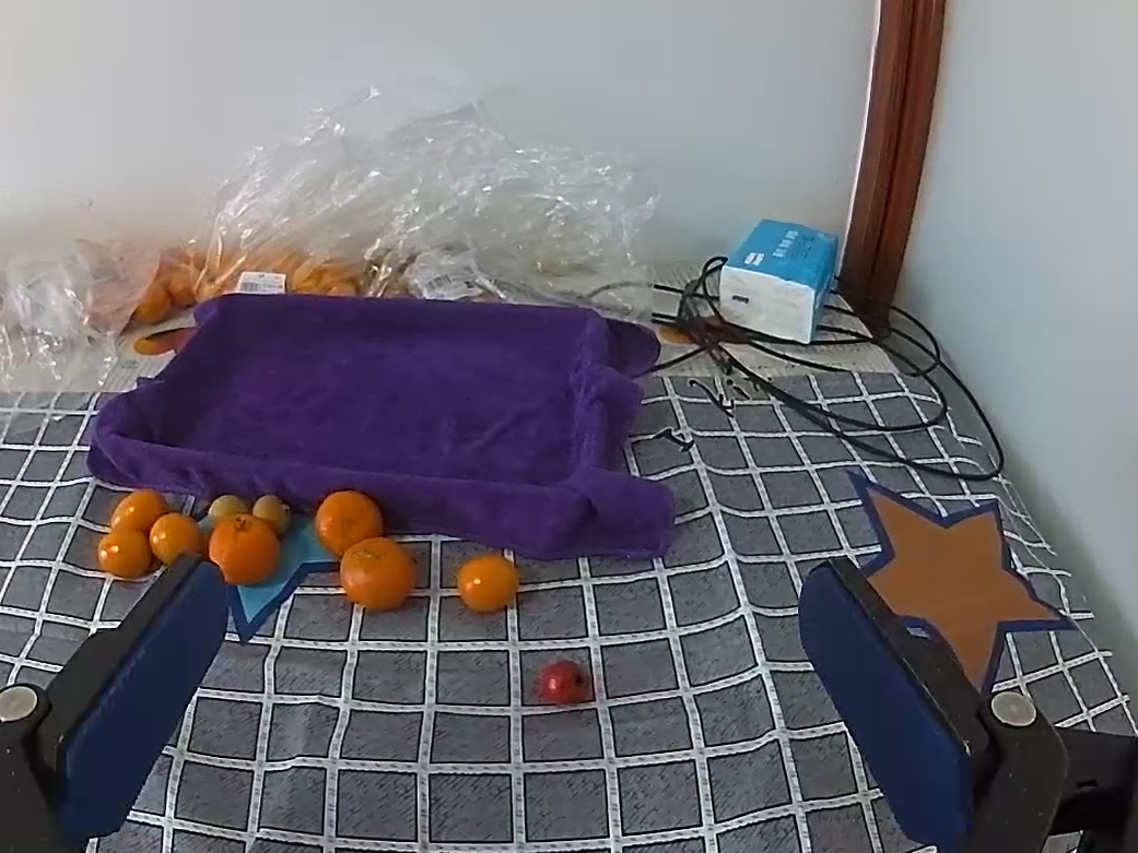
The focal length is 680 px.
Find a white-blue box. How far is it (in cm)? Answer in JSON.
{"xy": [776, 282], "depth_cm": 54.4}
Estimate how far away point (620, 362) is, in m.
0.528
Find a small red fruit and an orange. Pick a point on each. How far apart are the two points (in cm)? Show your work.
Small red fruit: at (564, 682), depth ≈ 29.8 cm
Orange: at (345, 519), depth ≈ 36.8 cm
Gap in the image plane ≈ 13.6 cm
Depth gap = 36.8 - 29.8 = 7.0 cm
Total distance = √(gap in the image plane² + depth gap²) = √(13.6² + 7.0²) = 15.3 cm
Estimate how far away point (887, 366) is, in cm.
54.0
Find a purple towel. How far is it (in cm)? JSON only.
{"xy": [479, 419], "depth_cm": 47.6}
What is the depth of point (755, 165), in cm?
65.6
